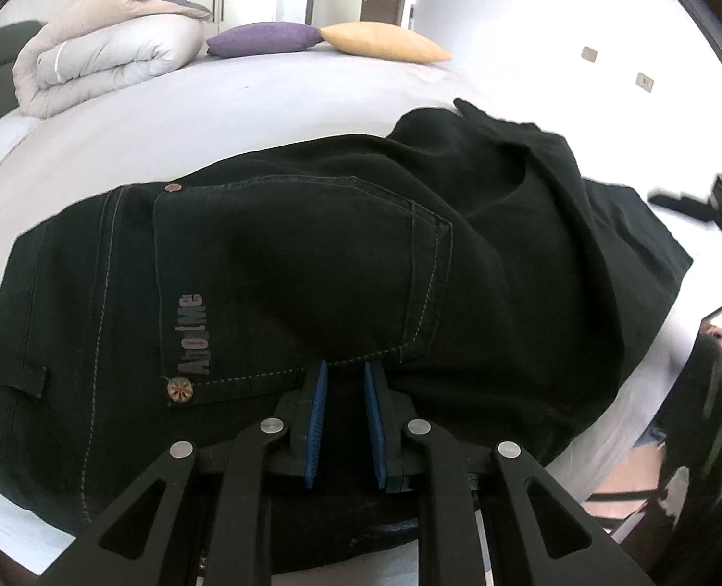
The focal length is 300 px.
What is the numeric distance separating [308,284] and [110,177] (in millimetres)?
310

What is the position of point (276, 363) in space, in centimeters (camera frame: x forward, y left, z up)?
(11.1, 3.3, -2.7)

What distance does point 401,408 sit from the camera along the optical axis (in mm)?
85

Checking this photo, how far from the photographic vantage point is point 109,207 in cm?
11.9

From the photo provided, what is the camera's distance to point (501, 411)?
119mm

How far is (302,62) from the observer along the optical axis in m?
0.63

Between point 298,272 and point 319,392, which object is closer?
point 319,392

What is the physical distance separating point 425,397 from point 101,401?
0.443 feet

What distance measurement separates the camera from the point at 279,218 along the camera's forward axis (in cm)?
13.0

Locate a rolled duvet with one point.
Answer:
(107, 48)

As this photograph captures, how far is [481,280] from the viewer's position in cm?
13.8

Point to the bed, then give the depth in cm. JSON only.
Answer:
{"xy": [256, 115], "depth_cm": 35.7}

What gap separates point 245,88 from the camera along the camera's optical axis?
447 millimetres

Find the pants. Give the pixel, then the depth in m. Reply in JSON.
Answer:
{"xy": [304, 274], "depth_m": 0.122}

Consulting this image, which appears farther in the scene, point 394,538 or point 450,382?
point 450,382

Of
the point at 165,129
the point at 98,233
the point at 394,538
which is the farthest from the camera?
the point at 165,129

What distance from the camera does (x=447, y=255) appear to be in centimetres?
14.0

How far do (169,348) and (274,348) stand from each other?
0.04m

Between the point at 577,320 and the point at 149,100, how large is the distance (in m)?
0.75

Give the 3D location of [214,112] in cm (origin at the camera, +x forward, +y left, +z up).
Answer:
(35.9, 22.1, 27.9)
